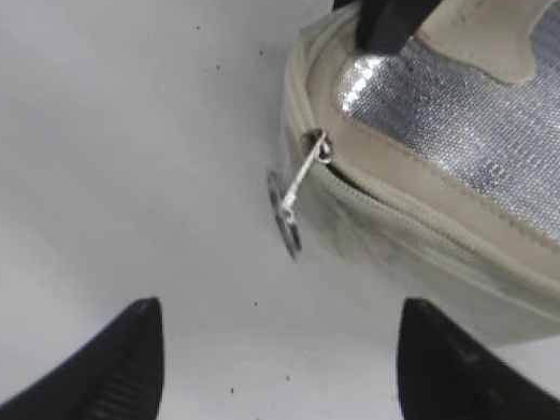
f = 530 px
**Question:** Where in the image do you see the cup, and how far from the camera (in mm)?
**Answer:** I don't see any cup in this image.

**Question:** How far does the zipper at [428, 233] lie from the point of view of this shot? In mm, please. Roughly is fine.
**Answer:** ~157 mm

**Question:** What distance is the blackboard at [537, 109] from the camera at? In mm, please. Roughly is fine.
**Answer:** The camera can't see the blackboard from here.

